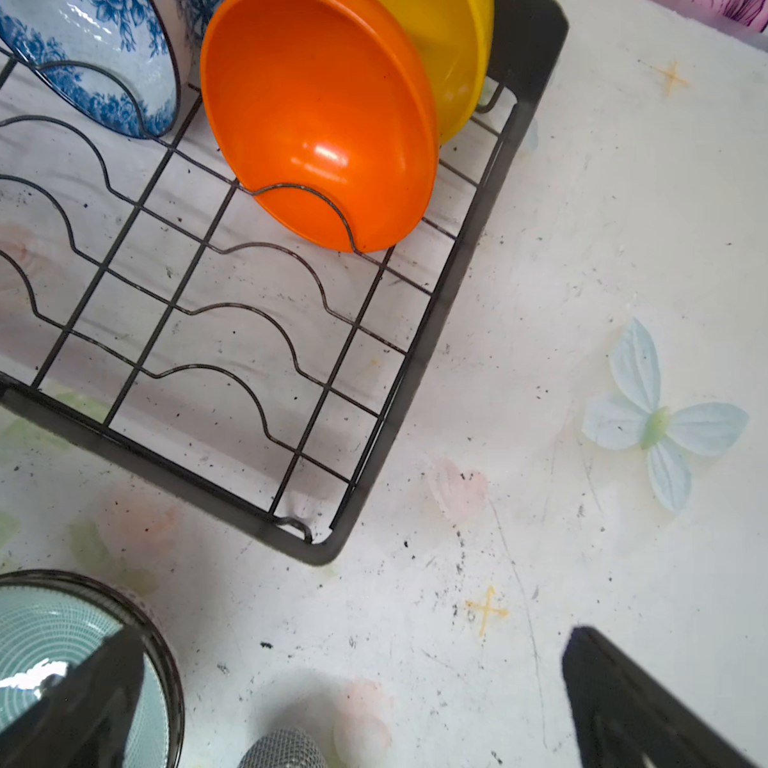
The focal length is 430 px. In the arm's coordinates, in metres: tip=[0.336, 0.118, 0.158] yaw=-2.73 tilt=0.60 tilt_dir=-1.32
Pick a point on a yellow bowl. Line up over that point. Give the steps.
Yellow bowl: pixel (450, 27)
Going straight down, the gripper lands at: (329, 569)
Offset right in the image ≈ 0.054 m
Offset up in the image ≈ 0.221 m
Image right, in the arm's axes = (cos(yaw), sin(yaw)) = (cos(-2.73), sin(-2.73)) = (-0.916, -0.400)
Image up, in the arm's axes = (-sin(yaw), cos(yaw)) = (0.400, -0.916)
Move = offset right * image right + offset up * image up = 0.054 * (-0.916, -0.400) + 0.221 * (0.400, -0.916) = (0.039, -0.224) m
New position = tip + move = (0.336, 0.118) + (0.039, -0.224) = (0.375, -0.106) m
Length of the move = sqrt(0.039^2 + (-0.224)^2) = 0.227 m
Lined up before the move (within 0.02 m)? 0.227 >= 0.02, so no
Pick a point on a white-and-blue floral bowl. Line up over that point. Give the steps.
White-and-blue floral bowl: pixel (134, 38)
Going straight down, the gripper lands at: (329, 569)
Offset right in the image ≈ -0.102 m
Offset up in the image ≈ 0.250 m
Image right, in the arm's axes = (cos(yaw), sin(yaw)) = (cos(-2.73), sin(-2.73)) = (-0.916, -0.400)
Image up, in the arm's axes = (-sin(yaw), cos(yaw)) = (0.400, -0.916)
Move = offset right * image right + offset up * image up = -0.102 * (-0.916, -0.400) + 0.250 * (0.400, -0.916) = (0.193, -0.188) m
New position = tip + move = (0.336, 0.118) + (0.193, -0.188) = (0.529, -0.070) m
Length of the move = sqrt(0.193^2 + (-0.188)^2) = 0.269 m
Lined up before the move (within 0.02 m)? 0.269 >= 0.02, so no
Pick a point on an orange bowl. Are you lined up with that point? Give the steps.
Orange bowl: pixel (313, 81)
Going straight down, the gripper lands at: (329, 569)
Offset right in the image ≈ -0.007 m
Offset up in the image ≈ 0.202 m
Image right, in the arm's axes = (cos(yaw), sin(yaw)) = (cos(-2.73), sin(-2.73)) = (-0.916, -0.400)
Image up, in the arm's axes = (-sin(yaw), cos(yaw)) = (0.400, -0.916)
Move = offset right * image right + offset up * image up = -0.007 * (-0.916, -0.400) + 0.202 * (0.400, -0.916) = (0.087, -0.182) m
New position = tip + move = (0.336, 0.118) + (0.087, -0.182) = (0.423, -0.064) m
Length of the move = sqrt(0.087^2 + (-0.182)^2) = 0.202 m
Lined up (within 0.02 m)? 0.202 >= 0.02, so no
